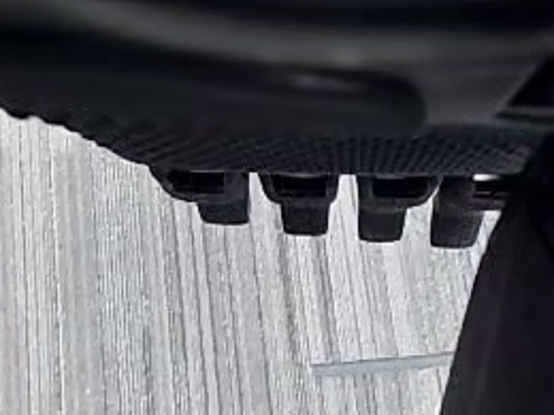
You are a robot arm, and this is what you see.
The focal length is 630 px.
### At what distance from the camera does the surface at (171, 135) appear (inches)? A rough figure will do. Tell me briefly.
Measured from the camera, the surface at (171, 135) is 3 inches away.

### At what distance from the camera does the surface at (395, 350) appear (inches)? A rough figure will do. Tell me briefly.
Measured from the camera, the surface at (395, 350) is 24 inches away.

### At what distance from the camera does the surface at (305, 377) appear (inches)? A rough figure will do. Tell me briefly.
Measured from the camera, the surface at (305, 377) is 23 inches away.

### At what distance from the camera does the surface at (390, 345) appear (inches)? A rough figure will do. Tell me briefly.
Measured from the camera, the surface at (390, 345) is 24 inches away.

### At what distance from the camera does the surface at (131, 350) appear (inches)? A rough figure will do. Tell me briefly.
Measured from the camera, the surface at (131, 350) is 23 inches away.

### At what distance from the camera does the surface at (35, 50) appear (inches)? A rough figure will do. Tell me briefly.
Measured from the camera, the surface at (35, 50) is 2 inches away.

